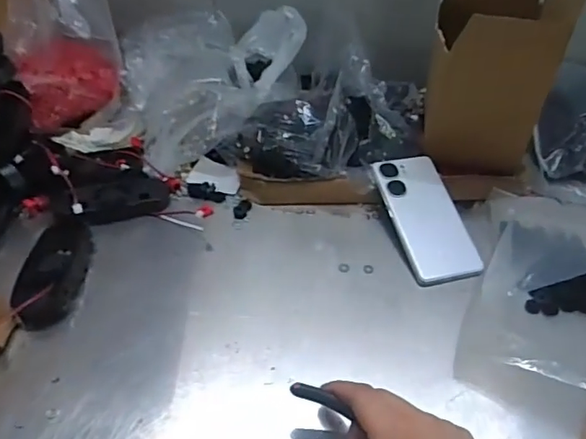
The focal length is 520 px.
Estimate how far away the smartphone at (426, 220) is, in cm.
56.4
